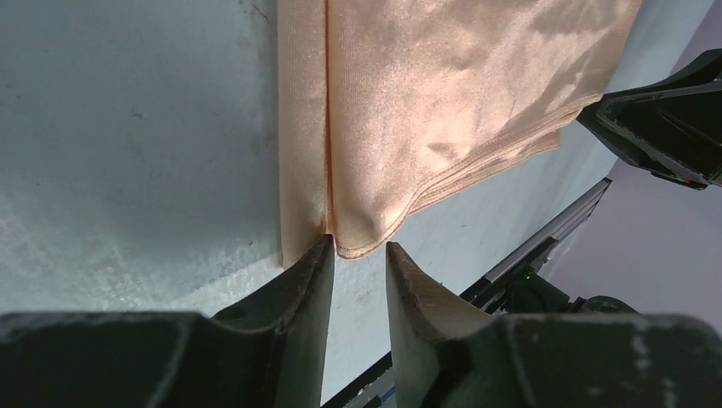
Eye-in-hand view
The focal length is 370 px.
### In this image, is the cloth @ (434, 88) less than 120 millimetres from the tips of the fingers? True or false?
true

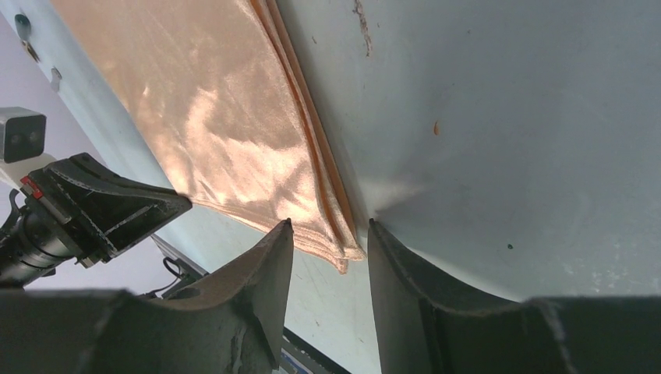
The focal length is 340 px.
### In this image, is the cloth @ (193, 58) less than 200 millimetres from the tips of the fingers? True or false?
true

